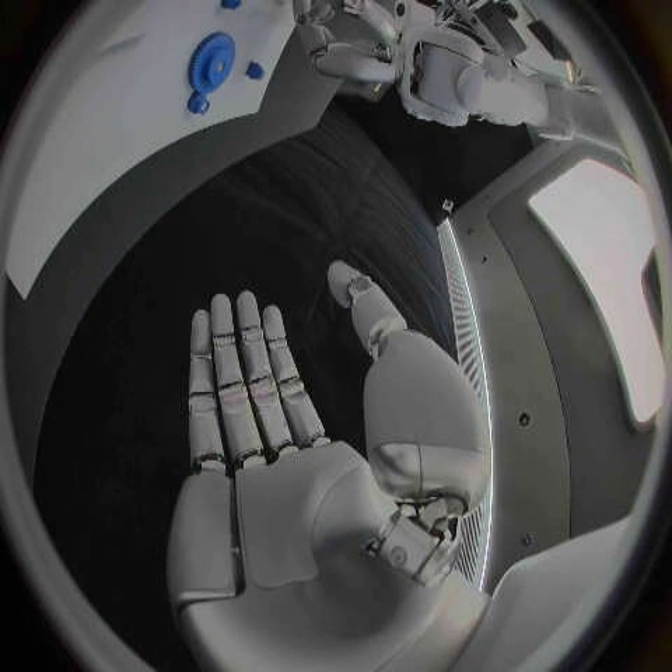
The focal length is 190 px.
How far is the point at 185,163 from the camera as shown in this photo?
0.178m
